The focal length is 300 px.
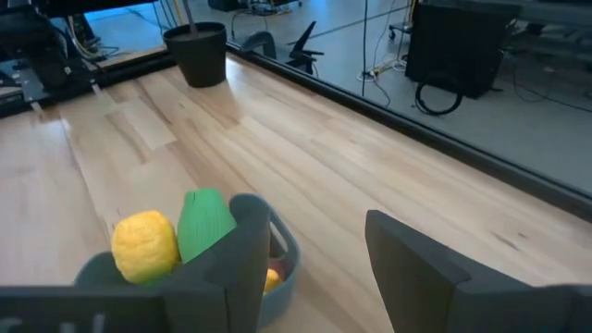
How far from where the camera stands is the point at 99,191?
37.9 centimetres

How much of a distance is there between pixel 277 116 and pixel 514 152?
1.729 metres

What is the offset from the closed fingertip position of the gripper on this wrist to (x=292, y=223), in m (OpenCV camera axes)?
(-0.011, 0.041, 0.213)

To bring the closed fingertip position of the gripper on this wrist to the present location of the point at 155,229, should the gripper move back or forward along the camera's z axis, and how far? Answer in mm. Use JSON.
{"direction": "forward", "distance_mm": 110}

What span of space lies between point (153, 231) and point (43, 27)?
0.549 m

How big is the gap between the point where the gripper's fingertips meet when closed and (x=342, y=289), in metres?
0.179

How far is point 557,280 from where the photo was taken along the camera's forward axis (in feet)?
0.841

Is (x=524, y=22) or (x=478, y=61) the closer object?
(x=478, y=61)

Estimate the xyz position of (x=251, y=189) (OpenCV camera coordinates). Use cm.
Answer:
(-5.2, 2.6, 36.7)

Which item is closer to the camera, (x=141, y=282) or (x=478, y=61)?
(x=141, y=282)

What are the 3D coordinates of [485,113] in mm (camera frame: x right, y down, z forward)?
(1283, -367, 1988)

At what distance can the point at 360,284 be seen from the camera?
26.4cm

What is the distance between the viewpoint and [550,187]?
1.033 ft

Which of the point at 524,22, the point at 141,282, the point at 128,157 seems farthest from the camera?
the point at 524,22

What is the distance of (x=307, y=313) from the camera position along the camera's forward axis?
0.247m

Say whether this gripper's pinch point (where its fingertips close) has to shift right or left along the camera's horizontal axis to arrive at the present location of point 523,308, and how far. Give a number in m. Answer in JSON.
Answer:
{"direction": "right", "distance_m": 0.023}

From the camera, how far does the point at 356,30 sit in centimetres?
358.2

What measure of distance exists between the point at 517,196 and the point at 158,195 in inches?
16.47

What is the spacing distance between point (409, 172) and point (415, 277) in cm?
32.4

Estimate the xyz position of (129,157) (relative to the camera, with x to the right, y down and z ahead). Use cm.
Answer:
(-23.7, -1.5, 43.2)

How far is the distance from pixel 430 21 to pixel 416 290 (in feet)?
8.096

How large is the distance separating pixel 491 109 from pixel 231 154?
7.162 ft

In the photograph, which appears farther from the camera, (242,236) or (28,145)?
(28,145)

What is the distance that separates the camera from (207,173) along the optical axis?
0.396 m

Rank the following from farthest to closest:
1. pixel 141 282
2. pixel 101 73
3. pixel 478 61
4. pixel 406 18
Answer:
pixel 406 18 > pixel 478 61 > pixel 101 73 > pixel 141 282

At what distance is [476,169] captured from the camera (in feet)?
1.212

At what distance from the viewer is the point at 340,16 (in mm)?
4130
